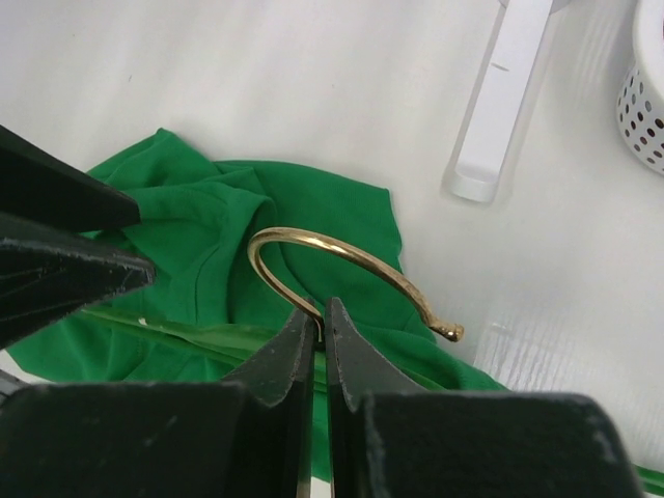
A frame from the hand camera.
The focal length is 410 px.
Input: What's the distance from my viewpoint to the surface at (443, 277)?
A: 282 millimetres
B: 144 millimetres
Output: A: 282 millimetres
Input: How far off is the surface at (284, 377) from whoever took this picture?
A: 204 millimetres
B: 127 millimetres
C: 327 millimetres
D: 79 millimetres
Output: D: 79 millimetres
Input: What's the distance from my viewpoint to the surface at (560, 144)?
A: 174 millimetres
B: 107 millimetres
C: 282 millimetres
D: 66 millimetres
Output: C: 282 millimetres
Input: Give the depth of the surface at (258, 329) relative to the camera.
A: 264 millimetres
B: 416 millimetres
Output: A: 264 millimetres
